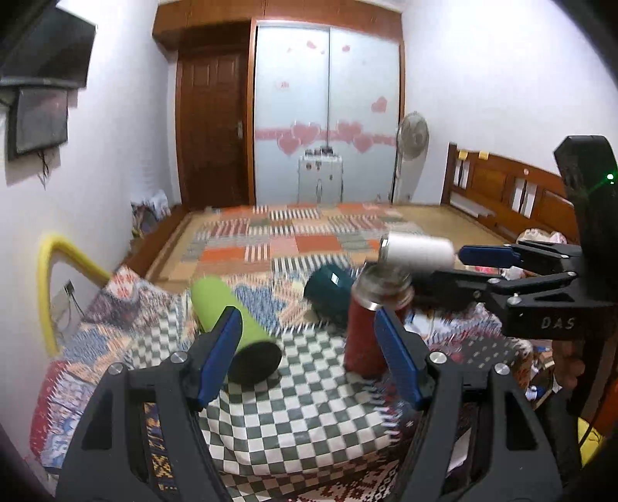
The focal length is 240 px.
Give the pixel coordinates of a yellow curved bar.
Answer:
[44,294]

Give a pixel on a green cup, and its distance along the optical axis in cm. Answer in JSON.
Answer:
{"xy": [250, 327], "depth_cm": 23.3}

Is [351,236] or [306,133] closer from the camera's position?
[351,236]

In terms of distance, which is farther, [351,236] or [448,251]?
[351,236]

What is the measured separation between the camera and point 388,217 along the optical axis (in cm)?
132.8

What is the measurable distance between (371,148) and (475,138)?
3.635ft

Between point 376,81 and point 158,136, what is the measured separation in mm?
2309

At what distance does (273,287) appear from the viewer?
0.406m

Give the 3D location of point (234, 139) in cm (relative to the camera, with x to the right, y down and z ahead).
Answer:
(-85.8, -124.0, 241.7)

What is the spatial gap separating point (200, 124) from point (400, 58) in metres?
2.323

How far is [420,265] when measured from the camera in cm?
36.6

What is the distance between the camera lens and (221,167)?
2.525 m

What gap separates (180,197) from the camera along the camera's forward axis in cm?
254.5

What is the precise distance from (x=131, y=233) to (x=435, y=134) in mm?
2649

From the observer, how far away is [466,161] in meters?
1.373

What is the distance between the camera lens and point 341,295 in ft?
0.968

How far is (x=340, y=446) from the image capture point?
162mm

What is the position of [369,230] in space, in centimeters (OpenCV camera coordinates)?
(29.2, -8.9, 113.2)

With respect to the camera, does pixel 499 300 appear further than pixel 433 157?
No
